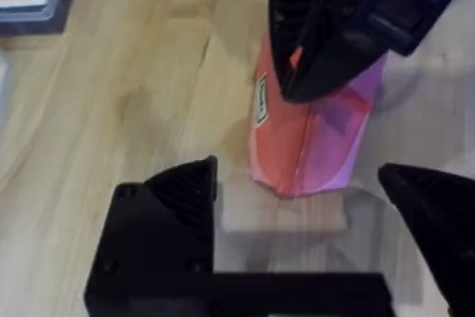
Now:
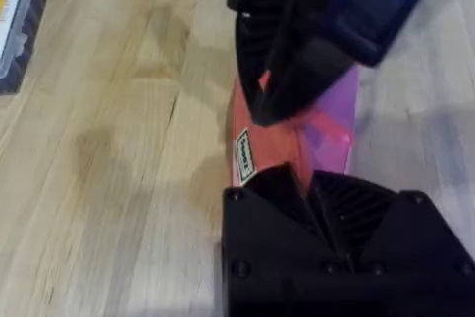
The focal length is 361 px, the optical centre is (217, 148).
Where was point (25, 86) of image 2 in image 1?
[69, 26]
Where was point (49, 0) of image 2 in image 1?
out of view
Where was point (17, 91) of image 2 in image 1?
[62, 31]
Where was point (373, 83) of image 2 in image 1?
hidden
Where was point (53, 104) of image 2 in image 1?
[94, 44]
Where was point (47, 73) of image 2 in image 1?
[88, 12]
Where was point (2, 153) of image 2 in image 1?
[52, 90]
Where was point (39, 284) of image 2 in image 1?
[86, 205]
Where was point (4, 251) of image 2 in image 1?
[57, 176]
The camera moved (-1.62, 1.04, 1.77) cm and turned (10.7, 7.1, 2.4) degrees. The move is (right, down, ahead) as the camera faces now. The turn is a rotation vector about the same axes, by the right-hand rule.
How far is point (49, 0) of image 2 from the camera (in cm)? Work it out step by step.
Same point in image 1: out of view, so can't triangulate
Depth by eye: about 40.4 cm
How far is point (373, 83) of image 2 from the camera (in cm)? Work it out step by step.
Same point in image 1: hidden, so can't triangulate
Depth by eye: about 34.1 cm
